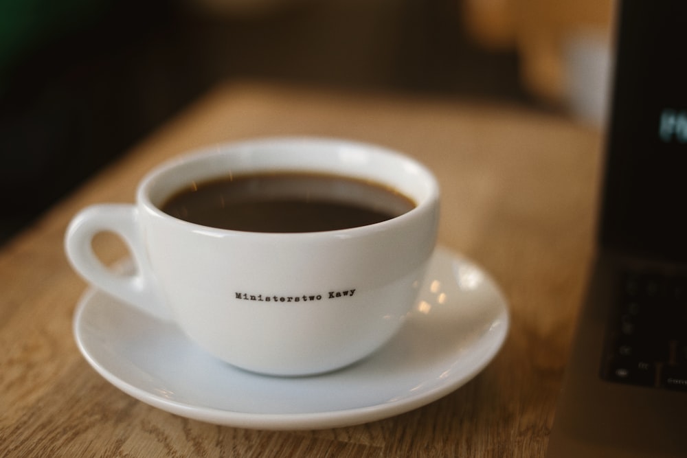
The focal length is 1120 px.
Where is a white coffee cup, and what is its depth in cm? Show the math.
Pixel: (274, 266)
Edges: (68, 255), (428, 261)
Size in the image = sqrt((428 - 68)^2 + (261 - 255)^2) = 360 px
Actual size: about 12.1 cm
Distance = focal length * actual size / size in the image = 1120 * 12.1 / 360 = 37.6 cm
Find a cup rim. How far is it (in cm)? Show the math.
Pixel: (286, 142)
Edges: (142, 181), (437, 181)
Size in the image = 437 - 142 = 295 px
Actual size: about 11.0 cm
Distance = focal length * actual size / size in the image = 1120 * 11.0 / 295 = 41.8 cm
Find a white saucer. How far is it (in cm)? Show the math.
Pixel: (303, 402)
Edges: (97, 371), (503, 340)
Size in the image = sqrt((503 - 97)^2 + (371 - 340)^2) = 407 px
Actual size: about 13.9 cm
Distance = focal length * actual size / size in the image = 1120 * 13.9 / 407 = 38.3 cm
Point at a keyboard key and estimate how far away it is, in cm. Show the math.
Pixel: (632, 371)
Edges: (608, 366), (655, 375)
Size in the image = sqrt((655 - 608)^2 + (375 - 366)^2) = 48 px
Actual size: about 1.7 cm
Distance = focal length * actual size / size in the image = 1120 * 1.7 / 48 = 39.7 cm
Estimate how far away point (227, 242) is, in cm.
35.9
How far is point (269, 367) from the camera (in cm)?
37.8
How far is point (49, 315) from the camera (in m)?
0.443
